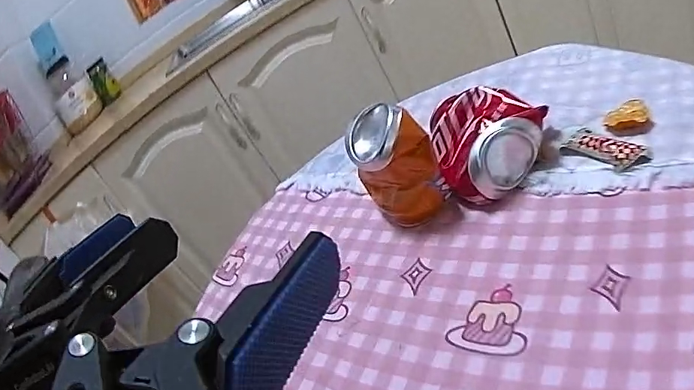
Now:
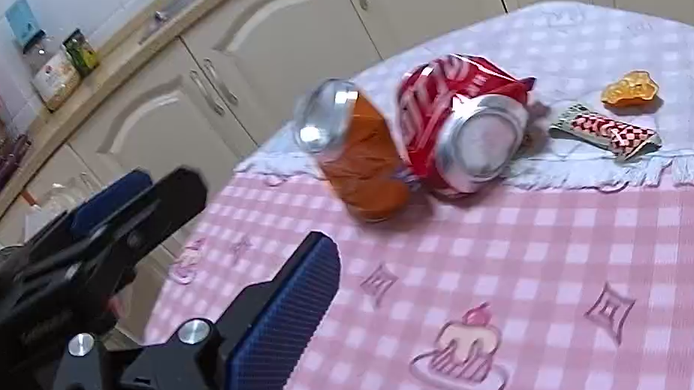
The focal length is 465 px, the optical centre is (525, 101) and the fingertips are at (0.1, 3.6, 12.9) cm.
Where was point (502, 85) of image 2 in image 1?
[521, 111]
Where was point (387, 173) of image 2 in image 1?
[425, 183]
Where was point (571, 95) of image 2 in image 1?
[578, 121]
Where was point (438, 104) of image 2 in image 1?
[466, 127]
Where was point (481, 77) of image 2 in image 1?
[503, 105]
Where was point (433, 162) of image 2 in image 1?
[465, 173]
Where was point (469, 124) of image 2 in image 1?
[494, 141]
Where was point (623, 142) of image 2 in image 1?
[621, 156]
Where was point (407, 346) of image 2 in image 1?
[442, 321]
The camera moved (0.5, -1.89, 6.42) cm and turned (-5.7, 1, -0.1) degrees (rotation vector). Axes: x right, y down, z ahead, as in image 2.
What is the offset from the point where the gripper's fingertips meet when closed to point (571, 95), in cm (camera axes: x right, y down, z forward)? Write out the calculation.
Same point in image 1: (578, 121)
Lens distortion: small
With the camera's turn undone = (578, 121) rotated by (5.7, -1, 0.1) degrees = (570, 75)
Disparity in y = 75 - 95 = -20 px
Pixels from centre = 75 - 101 = -26 px
Depth = (focal length * move down - pixels from centre * move ahead) / disparity = (465 * (-1.89) - (-26) * 6.42) / (-20) = (-878.85 - (-166.92)) / (-20) = -711.93 / (-20) = 35.6 cm
Right of the camera = (x - centre x) * depth / focal length = (571 - 525) * 35.6 / 465 = 3.5 cm
Down from the camera = (y - centre y) * depth / focal length = (95 - 101) * 35.6 / 465 = -0.5 cm
Offset = (right, down, depth) - fingertips = (3.5, -0.5, 35.6) - (0.1, 3.6, 12.9) = (3.4, -4.1, 22.7) cm
Would closing now pinch that exact spot? no
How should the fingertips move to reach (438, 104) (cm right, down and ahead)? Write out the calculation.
Same point in image 1: (466, 127)
Lens distortion: small
With the camera's turn undone = (466, 127) rotated by (5.7, -1, 0.1) degrees = (458, 81)
Disparity in y = 81 - 104 = -23 px
Pixels from centre = 81 - 101 = -20 px
Depth = (focal length * move down - pixels from centre * move ahead) / disparity = (465 * (-1.89) - (-20) * 6.42) / (-23) = (-878.85 - (-128.4)) / (-23) = -750.45 / (-23) = 32.6 cm
Right of the camera = (x - centre x) * depth / focal length = (438 - 525) * 32.6 / 465 = -6.1 cm
Down from the camera = (y - centre y) * depth / focal length = (104 - 101) * 32.6 / 465 = 0.2 cm
Offset = (right, down, depth) - fingertips = (-6.1, 0.2, 32.6) - (0.1, 3.6, 12.9) = (-6.2, -3.4, 19.7) cm
Would closing now pinch that exact spot? no
